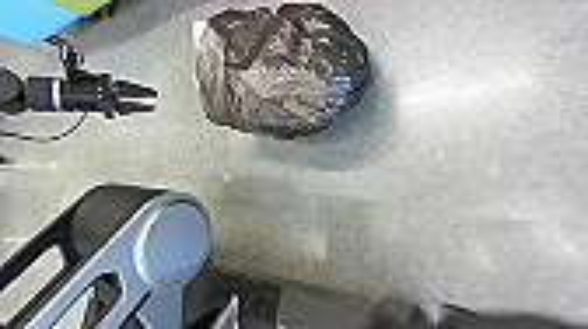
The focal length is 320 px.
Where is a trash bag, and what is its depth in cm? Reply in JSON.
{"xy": [281, 75], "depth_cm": 56.1}
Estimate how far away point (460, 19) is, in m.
0.601
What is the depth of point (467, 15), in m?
0.592
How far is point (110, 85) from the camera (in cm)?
56.6
